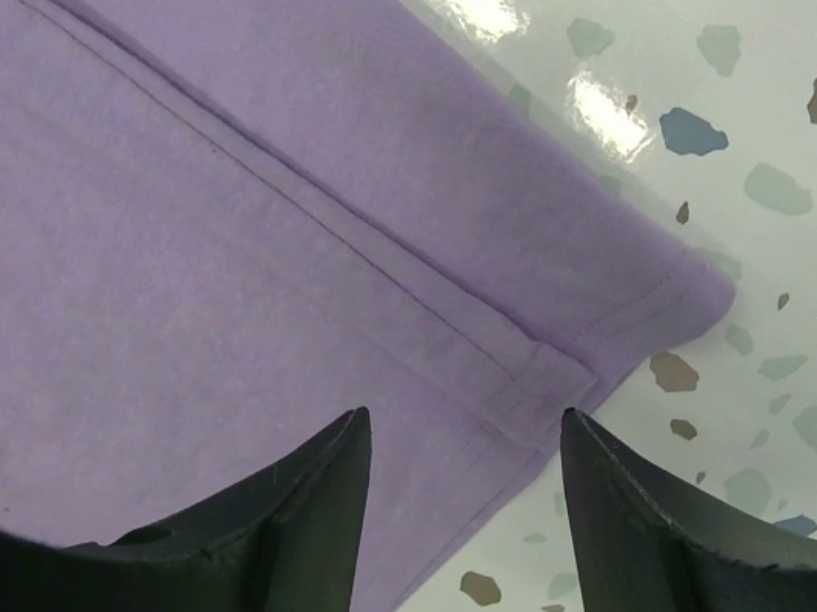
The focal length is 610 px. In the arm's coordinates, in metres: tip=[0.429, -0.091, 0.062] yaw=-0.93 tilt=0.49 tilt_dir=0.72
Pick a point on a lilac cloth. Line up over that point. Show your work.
Lilac cloth: at (305, 225)
Spot straight below the gripper: (471, 349)
Gap right in the picture ≈ -0.051 m
Gap up in the picture ≈ 0.039 m
Picture right, in the arm's axes = (cos(yaw), sin(yaw)) = (cos(-0.93), sin(-0.93)) = (0.598, -0.802)
Picture up, in the arm's axes = (-sin(yaw), cos(yaw)) = (0.802, 0.598)
Move = gap right × picture right + gap up × picture up = -0.051 × (0.598, -0.802) + 0.039 × (0.802, 0.598) = (0.001, 0.064) m
Goal = tip + move = (0.429, -0.091) + (0.001, 0.064) = (0.430, -0.027) m
Length of the move = √(0.001² + 0.064²) = 0.064 m
Lined up already (within 0.02 m)? 0.064 ≥ 0.02, so no
